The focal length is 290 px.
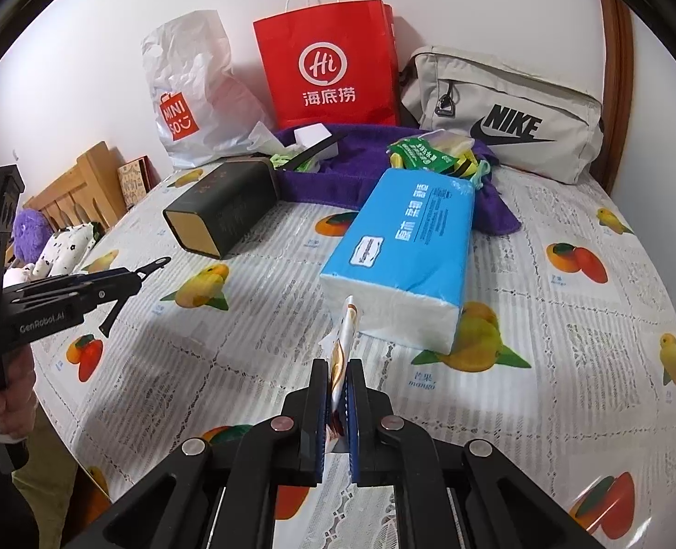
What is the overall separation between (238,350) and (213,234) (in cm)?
12.8

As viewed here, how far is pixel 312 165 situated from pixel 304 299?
0.222 meters

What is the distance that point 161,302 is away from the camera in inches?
10.01

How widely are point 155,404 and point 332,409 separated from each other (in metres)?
0.173

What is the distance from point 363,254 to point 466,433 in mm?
130

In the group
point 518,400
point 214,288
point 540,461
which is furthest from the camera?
point 214,288

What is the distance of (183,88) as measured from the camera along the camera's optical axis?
1.240 ft

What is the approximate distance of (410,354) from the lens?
0.615 ft

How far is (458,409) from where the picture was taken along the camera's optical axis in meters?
0.152

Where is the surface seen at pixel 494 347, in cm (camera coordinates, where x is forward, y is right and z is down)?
(17.9, 11.4, 5.1)

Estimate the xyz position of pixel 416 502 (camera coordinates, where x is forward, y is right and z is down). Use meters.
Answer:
(0.042, 0.016, 0.046)

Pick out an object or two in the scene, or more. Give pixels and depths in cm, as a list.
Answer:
- fruit-print sachet (344, 341): 11.9 cm

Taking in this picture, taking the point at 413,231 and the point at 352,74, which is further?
the point at 352,74

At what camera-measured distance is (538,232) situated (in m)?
0.261

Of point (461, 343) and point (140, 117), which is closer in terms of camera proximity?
point (461, 343)

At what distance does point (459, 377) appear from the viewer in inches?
6.60

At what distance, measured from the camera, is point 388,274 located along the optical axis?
0.541 ft

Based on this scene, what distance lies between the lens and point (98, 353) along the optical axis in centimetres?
21.6
